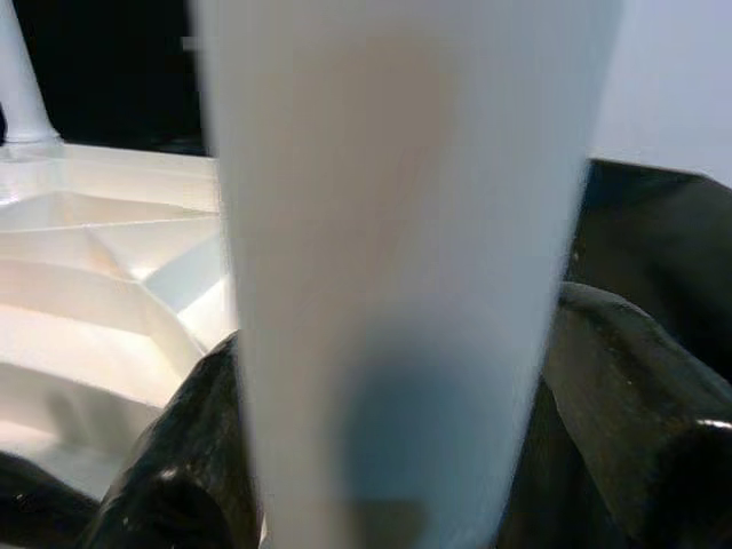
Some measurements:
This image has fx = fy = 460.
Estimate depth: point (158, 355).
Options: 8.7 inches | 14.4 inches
8.7 inches
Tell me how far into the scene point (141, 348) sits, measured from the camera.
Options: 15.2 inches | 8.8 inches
8.8 inches
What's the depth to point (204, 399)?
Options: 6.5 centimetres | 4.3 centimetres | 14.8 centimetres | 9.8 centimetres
6.5 centimetres
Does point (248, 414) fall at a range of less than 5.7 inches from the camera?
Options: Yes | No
Yes
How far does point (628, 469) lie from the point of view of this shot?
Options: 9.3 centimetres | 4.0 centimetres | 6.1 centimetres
6.1 centimetres
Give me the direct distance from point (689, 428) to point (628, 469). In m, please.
0.011 metres.
